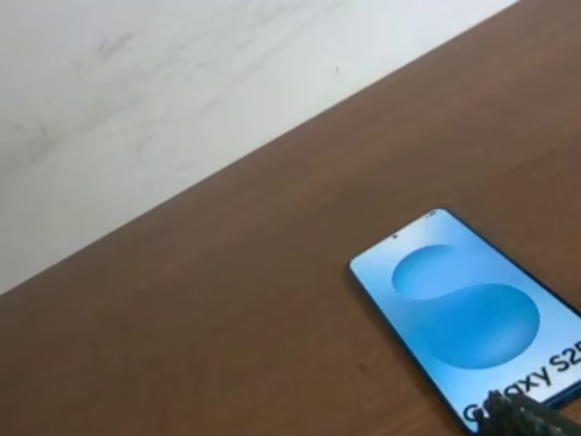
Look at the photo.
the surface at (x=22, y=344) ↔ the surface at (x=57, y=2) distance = 33.1 centimeters.
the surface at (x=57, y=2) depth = 52.9 centimeters.
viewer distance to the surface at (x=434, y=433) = 27.5 centimeters.
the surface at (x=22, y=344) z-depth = 52.8 centimeters.
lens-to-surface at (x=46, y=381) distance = 45.8 centimeters.
